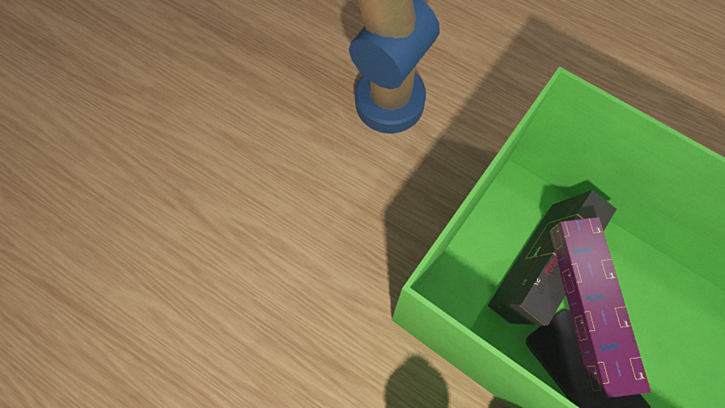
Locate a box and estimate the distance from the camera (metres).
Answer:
(598, 310), 0.538 metres

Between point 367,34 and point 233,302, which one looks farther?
point 233,302

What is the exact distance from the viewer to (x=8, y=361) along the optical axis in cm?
65.5

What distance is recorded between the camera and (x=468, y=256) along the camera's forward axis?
27.37 inches

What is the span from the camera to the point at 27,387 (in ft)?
2.112

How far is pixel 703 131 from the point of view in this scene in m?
0.763

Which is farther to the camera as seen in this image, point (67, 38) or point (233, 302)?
point (67, 38)

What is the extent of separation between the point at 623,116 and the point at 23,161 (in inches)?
32.34

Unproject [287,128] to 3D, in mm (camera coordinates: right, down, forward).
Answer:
(-115, -116, 772)

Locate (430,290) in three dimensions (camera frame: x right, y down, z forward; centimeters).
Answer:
(9.2, 11.7, 67.9)

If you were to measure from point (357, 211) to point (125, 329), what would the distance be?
34.9 cm

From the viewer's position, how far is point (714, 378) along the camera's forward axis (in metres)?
0.636

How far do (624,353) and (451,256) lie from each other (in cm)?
24.3

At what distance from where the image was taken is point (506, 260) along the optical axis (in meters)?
0.693

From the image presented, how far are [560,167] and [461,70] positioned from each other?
233 mm

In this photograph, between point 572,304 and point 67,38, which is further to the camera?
point 67,38

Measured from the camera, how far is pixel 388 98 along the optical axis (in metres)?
0.713

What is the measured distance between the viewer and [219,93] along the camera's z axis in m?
0.795
